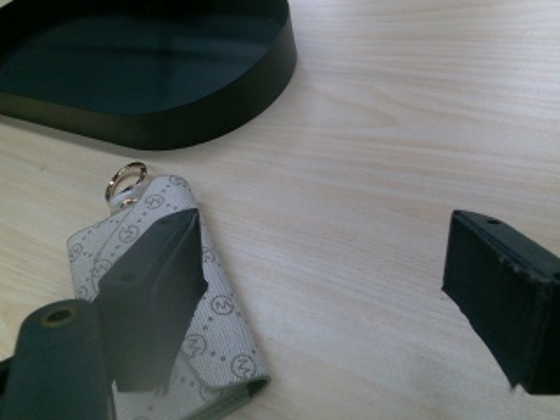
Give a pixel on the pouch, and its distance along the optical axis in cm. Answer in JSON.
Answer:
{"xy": [221, 303], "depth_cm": 13.9}

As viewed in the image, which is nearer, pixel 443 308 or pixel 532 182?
pixel 443 308

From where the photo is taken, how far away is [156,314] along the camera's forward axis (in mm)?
70

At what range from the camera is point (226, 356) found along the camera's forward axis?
125 millimetres

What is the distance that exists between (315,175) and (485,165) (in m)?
0.08

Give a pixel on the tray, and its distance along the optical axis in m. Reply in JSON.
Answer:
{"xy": [184, 123], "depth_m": 0.213}

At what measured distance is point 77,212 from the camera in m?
0.21

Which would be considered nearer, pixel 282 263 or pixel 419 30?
pixel 282 263

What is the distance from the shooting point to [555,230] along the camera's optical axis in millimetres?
151

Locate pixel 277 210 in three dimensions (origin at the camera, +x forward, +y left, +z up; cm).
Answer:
(18.7, 0.1, 0.0)

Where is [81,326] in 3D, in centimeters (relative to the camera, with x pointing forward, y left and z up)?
(6.1, 3.2, -1.9)

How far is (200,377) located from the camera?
0.399 feet

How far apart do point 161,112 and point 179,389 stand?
0.14 metres

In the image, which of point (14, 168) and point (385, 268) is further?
point (14, 168)

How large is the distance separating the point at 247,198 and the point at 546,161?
0.467ft

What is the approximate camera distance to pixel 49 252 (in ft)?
0.67

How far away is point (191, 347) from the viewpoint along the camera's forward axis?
0.13 meters

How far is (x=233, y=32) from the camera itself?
0.29m

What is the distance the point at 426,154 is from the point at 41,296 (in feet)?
0.66
